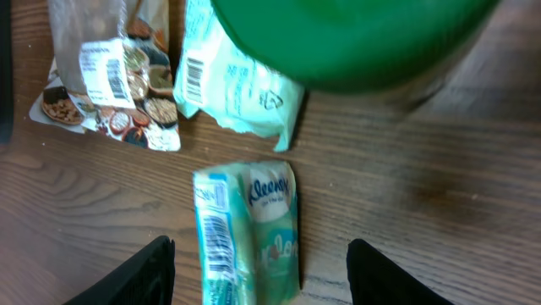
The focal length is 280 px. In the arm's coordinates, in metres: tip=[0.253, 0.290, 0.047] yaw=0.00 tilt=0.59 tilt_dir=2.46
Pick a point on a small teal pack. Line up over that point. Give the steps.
Small teal pack: at (245, 191)
Spot straight below the gripper: (317, 211)
Offset right in the image ≈ -0.017 m
Offset up in the image ≈ 0.017 m
Image right, in the arm's axes = (cos(yaw), sin(yaw)) = (cos(0.00), sin(0.00)) = (1.000, 0.000)
Image up, in the arm's axes = (-sin(yaw), cos(yaw)) = (0.000, 1.000)
Move = offset right × image right + offset up × image up = -0.017 × (1.000, 0.000) + 0.017 × (0.000, 1.000) = (-0.017, 0.017) m
New position = tip + move = (0.253, 0.290) + (-0.017, 0.017) = (0.236, 0.307) m
Distance to move = √((-0.017)² + 0.017²) = 0.024 m
Lined up before moving (within 0.02 m)? 0.024 ≥ 0.02, so no
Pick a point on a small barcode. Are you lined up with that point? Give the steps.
Small barcode: at (218, 244)
Spot straight below the gripper: (317, 211)
Offset right in the image ≈ -0.027 m
Offset up in the image ≈ -0.005 m
Image right, in the arm's axes = (cos(yaw), sin(yaw)) = (cos(0.00), sin(0.00)) = (1.000, 0.000)
Image up, in the arm's axes = (-sin(yaw), cos(yaw)) = (0.000, 1.000)
Move = offset right × image right + offset up × image up = -0.027 × (1.000, 0.000) + (-0.005) × (0.000, 1.000) = (-0.027, -0.005) m
New position = tip + move = (0.253, 0.290) + (-0.027, -0.005) = (0.226, 0.285) m
Distance to move = √((-0.027)² + (-0.005)²) = 0.027 m
Lined up (within 0.02 m)? 0.027 ≥ 0.02, so no
